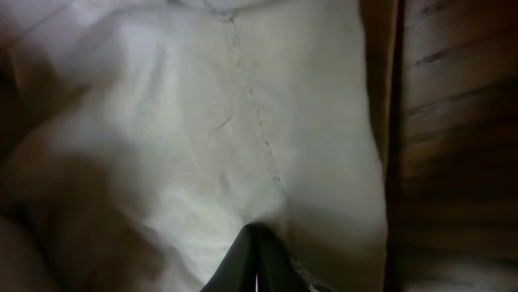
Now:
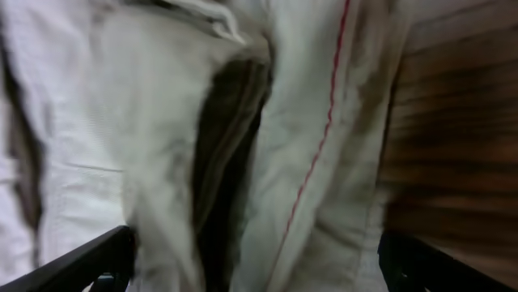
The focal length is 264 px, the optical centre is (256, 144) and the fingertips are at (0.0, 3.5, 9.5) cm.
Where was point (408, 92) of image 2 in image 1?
[427, 121]
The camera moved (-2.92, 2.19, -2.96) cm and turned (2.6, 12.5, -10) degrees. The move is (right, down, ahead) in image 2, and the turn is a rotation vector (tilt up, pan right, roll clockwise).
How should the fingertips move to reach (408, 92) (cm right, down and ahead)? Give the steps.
In image 1: (427, 121)
Lens distortion: small
Without the rotation = (427, 121) rotated by (-2.6, -12.5, 10) degrees = (355, 157)
Shift in y = 157 - 92 = 65 px
Pixels from centre = 157 - 144 = 13 px
Depth = (focal length * move down - pixels from centre * move ahead) / shift = (264 * 2.19 - 13 * (-2.96)) / 65 = (578.16 - (-38.48)) / 65 = 616.64 / 65 = 9.5 cm
Right of the camera = (x - centre x) * depth / focal length = (408 - 256) * 9.5 / 264 = 5.5 cm
Down from the camera = (y - centre y) * depth / focal length = (92 - 144) * 9.5 / 264 = -1.9 cm
Offset = (right, down, depth) - fingertips = (5.5, -1.9, 9.5) - (0.0, 3.5, 9.5) = (5.5, -5.4, 0.0) cm
Between the fingers? no
